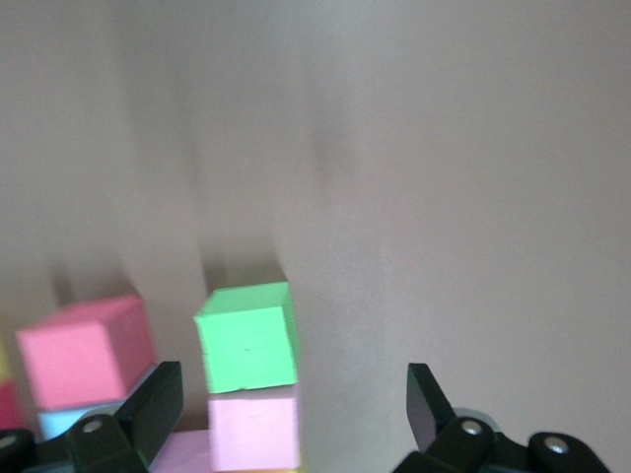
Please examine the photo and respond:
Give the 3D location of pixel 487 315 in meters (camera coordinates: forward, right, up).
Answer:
(0.327, 0.145, -0.065)

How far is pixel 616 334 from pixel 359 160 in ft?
0.897

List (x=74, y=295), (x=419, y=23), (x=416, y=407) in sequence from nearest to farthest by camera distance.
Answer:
1. (x=416, y=407)
2. (x=419, y=23)
3. (x=74, y=295)

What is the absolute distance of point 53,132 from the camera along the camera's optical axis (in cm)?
29.6

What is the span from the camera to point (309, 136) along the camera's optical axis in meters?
0.299

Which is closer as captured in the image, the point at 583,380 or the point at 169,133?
the point at 169,133

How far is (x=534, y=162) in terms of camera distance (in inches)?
12.04

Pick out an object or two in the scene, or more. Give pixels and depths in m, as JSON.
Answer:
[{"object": "pink block", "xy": [255, 432], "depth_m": 0.266}, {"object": "green block", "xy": [246, 337], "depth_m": 0.256}]

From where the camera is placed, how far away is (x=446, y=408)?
11.7 cm

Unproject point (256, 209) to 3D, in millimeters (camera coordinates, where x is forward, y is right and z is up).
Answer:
(308, -50, 25)

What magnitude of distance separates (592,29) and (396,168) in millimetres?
180

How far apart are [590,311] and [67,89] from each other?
0.465 metres

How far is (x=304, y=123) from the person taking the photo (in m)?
0.298

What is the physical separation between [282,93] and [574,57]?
0.227m

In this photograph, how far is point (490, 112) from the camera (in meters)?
0.299

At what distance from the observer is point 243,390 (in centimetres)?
26.8

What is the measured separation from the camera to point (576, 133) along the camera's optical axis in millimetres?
303

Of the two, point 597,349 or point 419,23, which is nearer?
point 419,23
